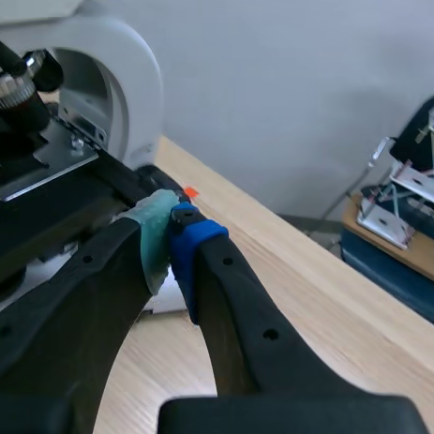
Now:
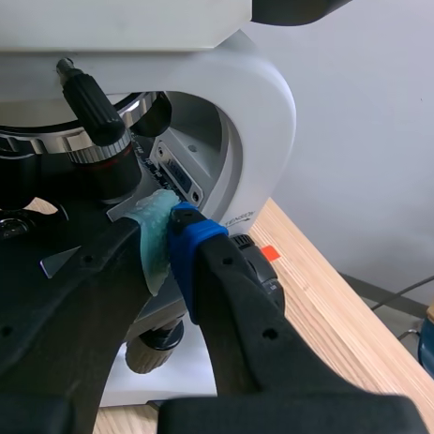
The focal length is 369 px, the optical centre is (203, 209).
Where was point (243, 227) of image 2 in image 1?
[147, 158]
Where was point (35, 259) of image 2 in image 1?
out of view
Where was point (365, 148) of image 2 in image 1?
[262, 94]
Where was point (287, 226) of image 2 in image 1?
[200, 169]
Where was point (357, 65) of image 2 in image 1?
[236, 19]
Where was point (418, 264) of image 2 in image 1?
[333, 188]
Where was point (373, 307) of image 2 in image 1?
[306, 236]
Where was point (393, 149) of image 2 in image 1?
[286, 90]
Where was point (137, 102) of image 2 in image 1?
[32, 59]
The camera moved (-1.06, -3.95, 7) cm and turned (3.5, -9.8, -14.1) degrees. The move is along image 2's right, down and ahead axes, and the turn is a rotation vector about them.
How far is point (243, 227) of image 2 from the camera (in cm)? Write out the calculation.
Same point in image 1: (147, 158)
Lens distortion: small
Corrected for the turn = (147, 158) rotated by (-3.5, 9.8, 14.1) degrees = (221, 177)
Parallax in y = 177 - 227 = -50 px
Pixels from centre = 177 - 209 = -32 px
Depth = (focal length * move down - pixels from centre * move ahead) / parallax = (369 * (-3.95) - (-32) * 7) / (-50) = (-1457.55 - (-224)) / (-50) = -1233.55 / (-50) = 24.7 cm
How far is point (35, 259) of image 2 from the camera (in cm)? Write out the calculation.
Same point in image 1: out of view, so can't triangulate
Depth by eye ≈ 14.4 cm
